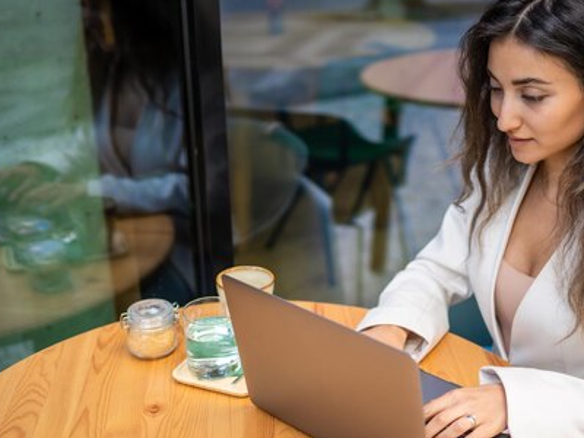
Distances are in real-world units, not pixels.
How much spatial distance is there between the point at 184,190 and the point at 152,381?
1.05m

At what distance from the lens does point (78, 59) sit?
8.05 feet

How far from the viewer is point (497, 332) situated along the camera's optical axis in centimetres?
182

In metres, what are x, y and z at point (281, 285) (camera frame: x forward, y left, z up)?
(3.21, 0.04, -0.22)

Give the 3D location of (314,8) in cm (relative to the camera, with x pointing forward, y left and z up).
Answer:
(297, -7, 65)

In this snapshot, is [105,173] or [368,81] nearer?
[105,173]

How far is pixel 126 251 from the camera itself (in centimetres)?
269

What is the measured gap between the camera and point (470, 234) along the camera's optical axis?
190cm

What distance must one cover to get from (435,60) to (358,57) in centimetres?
31

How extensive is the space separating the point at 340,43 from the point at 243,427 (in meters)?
1.81

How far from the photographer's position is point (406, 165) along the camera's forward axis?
339 centimetres

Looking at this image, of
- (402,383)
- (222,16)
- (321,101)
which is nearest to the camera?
(402,383)

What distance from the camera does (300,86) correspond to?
3.05 metres

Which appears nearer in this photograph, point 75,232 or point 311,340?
point 311,340

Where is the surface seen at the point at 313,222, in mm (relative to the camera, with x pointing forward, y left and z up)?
(3270, -73, -12)

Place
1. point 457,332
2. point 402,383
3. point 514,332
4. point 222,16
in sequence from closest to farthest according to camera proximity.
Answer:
point 402,383, point 514,332, point 457,332, point 222,16

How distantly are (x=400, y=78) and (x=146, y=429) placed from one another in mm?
1991

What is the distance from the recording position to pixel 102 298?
2.70 meters

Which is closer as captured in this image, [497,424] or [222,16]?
[497,424]

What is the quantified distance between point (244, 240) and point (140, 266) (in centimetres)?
39

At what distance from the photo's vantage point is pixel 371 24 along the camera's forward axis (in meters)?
3.10

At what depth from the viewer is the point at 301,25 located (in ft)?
9.69

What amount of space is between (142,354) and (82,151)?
0.98 meters
